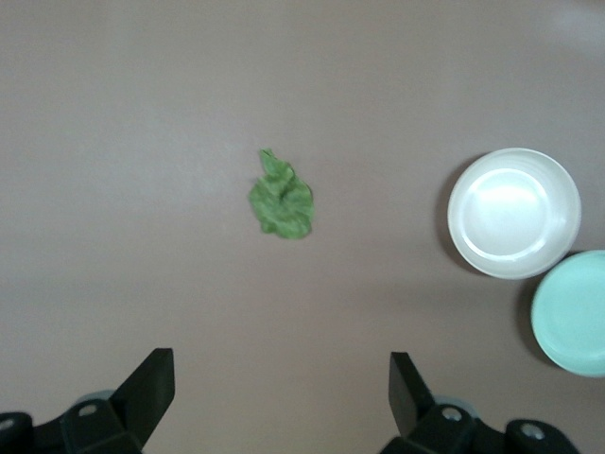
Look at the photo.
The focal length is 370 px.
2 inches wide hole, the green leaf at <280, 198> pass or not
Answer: No.
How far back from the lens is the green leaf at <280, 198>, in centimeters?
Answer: 57.6 centimeters.
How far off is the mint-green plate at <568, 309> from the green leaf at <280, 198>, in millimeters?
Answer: 496 millimeters.
